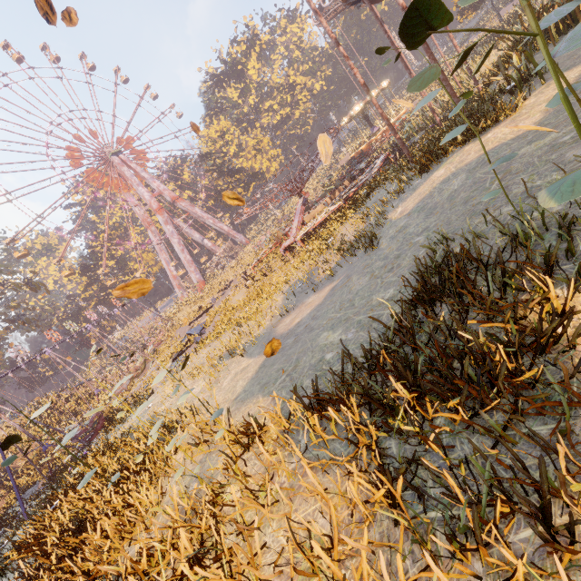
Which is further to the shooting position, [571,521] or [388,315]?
[388,315]

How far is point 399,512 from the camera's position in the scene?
1.86 meters

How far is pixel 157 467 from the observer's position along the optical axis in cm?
516

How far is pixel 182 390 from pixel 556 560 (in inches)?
340

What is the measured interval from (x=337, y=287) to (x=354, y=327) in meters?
2.88

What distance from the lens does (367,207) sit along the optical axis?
10633mm

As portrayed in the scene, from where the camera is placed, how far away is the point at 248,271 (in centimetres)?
2583

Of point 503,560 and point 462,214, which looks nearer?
point 503,560

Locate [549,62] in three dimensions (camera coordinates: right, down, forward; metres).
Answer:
(1.32, -1.17, 1.48)

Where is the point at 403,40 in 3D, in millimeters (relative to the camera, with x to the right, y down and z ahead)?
(551, -1219, 1416)

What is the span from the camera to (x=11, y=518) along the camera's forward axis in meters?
14.9

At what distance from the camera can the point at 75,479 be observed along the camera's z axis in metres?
7.58

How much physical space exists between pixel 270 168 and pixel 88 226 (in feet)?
183

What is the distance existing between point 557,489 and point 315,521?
5.42 ft

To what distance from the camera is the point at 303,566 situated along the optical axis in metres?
2.18

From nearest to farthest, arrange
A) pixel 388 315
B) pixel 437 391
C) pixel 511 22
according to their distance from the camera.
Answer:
pixel 437 391
pixel 388 315
pixel 511 22

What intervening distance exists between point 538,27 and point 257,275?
1916cm

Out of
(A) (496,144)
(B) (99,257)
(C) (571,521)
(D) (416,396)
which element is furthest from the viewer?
(B) (99,257)

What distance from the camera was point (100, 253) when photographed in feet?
177

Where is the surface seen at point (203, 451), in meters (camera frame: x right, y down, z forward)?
(-1.30, 2.41, 4.34)

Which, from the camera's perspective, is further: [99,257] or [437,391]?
[99,257]

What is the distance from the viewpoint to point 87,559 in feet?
12.7

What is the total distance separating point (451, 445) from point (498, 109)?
346 inches
